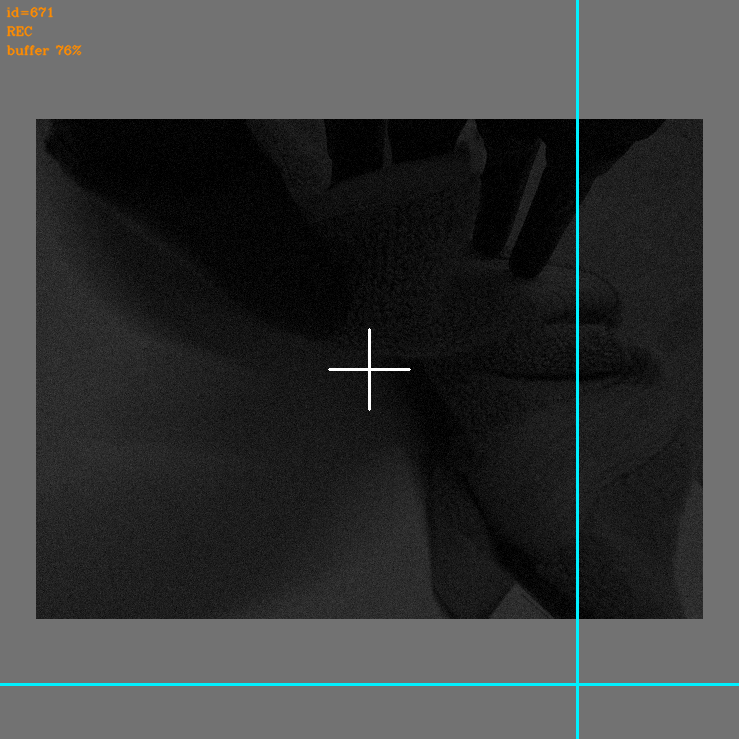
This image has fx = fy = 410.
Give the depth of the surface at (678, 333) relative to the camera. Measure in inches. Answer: 20.5 inches
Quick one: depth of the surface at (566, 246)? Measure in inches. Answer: 25.2 inches
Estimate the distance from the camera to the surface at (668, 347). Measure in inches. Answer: 20.6 inches
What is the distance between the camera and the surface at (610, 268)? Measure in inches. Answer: 23.1 inches
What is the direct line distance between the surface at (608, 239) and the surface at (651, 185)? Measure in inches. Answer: 3.3 inches
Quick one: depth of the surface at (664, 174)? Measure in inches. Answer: 21.7 inches
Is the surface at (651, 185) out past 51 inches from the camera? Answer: no
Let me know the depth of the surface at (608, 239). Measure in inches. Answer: 23.5 inches
